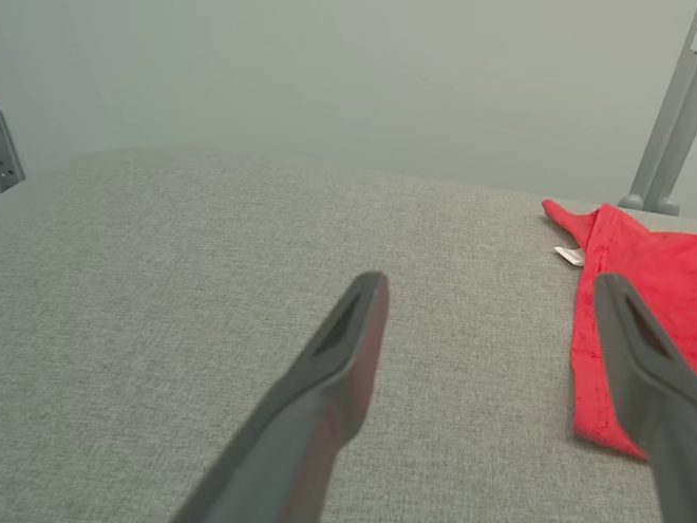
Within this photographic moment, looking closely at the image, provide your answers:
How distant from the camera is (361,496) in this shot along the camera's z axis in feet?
0.709

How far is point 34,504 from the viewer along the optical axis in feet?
0.728

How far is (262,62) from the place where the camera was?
71.1 centimetres

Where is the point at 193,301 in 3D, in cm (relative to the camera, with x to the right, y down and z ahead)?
(-8.2, 2.2, 31.0)

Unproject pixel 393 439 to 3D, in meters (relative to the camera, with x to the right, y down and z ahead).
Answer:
(0.020, 0.080, 0.235)

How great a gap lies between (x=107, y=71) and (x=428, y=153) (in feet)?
1.422

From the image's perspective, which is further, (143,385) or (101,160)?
(101,160)

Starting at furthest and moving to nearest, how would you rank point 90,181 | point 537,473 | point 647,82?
point 647,82
point 90,181
point 537,473

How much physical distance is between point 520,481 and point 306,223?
0.228 m

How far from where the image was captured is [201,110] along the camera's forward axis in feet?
2.512

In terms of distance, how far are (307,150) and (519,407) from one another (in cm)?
59.2

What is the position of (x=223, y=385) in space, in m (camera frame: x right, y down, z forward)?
(-0.057, 0.058, 0.263)

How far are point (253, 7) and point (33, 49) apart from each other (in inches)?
11.74

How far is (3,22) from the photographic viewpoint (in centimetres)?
73.8

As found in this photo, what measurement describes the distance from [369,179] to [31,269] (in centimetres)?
23.6

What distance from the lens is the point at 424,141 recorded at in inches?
29.01

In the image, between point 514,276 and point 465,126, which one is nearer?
point 514,276

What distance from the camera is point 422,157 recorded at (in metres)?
0.751

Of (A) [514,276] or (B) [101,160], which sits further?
(B) [101,160]

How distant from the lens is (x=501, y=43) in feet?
2.095

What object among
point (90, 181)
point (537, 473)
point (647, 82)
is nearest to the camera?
point (537, 473)

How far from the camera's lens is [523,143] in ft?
2.332
